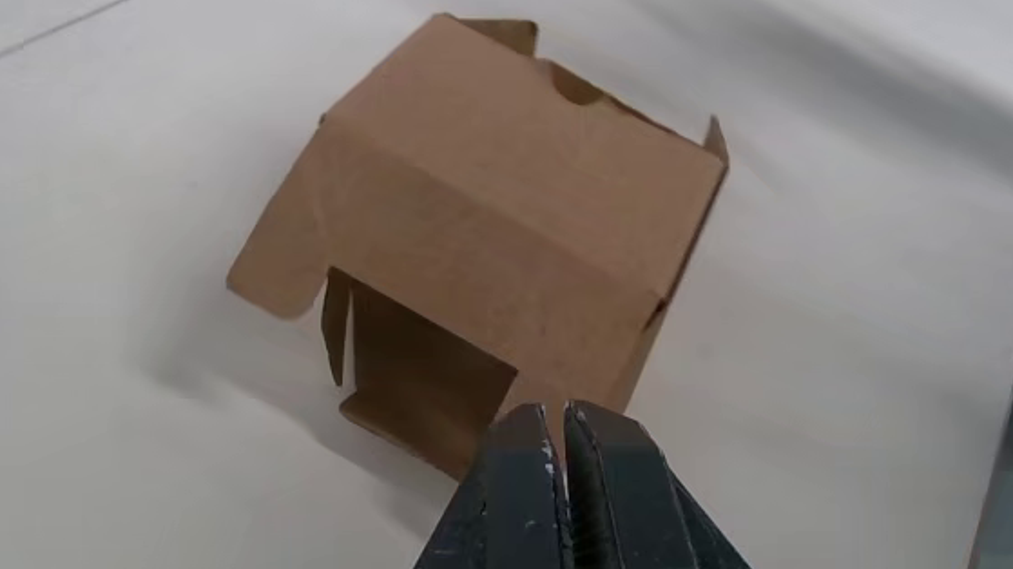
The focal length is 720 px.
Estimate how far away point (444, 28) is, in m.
0.23
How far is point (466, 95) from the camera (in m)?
0.21
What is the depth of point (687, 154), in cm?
21.8
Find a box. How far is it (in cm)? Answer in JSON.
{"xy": [493, 216], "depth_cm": 18.4}
